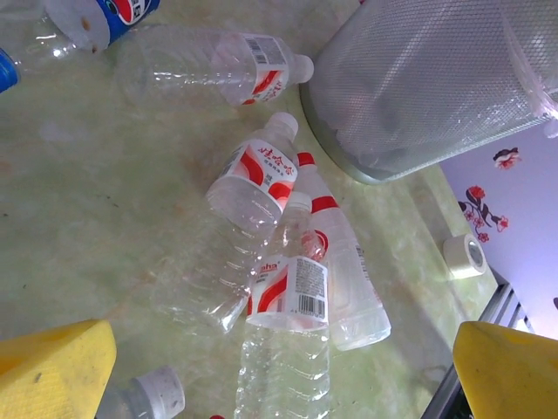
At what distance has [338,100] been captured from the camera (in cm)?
40.1

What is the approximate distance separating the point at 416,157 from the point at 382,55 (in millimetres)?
128

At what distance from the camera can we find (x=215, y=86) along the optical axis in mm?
316

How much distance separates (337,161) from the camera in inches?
17.85

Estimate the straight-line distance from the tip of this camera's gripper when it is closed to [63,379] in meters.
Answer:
0.053

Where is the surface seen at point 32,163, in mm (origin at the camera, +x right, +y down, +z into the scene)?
(-171, -32, 235)

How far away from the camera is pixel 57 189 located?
0.784 feet

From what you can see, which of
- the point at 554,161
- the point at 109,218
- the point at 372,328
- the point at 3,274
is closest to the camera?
the point at 3,274

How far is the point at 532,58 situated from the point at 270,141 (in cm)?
23.1

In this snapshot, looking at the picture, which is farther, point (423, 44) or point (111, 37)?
point (423, 44)

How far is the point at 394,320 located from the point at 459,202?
40.4 cm

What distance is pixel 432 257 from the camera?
529mm

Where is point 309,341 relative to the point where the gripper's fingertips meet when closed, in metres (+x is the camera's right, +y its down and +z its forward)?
(0.022, 0.069, 0.161)

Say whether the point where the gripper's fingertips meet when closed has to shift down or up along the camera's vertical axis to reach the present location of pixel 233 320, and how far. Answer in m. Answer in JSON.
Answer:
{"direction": "down", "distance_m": 0.047}

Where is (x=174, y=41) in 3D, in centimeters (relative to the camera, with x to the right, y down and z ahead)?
(-8.6, -13.8, 28.0)

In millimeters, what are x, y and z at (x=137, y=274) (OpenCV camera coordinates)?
(-105, 48, 253)

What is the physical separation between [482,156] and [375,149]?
0.368m

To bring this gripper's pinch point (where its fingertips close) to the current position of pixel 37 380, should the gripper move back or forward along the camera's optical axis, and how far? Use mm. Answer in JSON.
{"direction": "back", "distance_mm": 28}

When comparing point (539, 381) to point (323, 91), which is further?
point (323, 91)

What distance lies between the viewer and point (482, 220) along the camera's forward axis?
27.23 inches

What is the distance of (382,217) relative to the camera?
481mm

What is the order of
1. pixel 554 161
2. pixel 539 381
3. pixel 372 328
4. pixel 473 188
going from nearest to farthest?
pixel 539 381
pixel 372 328
pixel 554 161
pixel 473 188

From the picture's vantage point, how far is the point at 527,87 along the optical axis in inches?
11.86

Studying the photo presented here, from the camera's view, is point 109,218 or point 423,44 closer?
point 109,218

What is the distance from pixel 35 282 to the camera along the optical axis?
21.4 cm

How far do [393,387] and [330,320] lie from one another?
0.465 feet

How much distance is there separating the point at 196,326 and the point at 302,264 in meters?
0.096
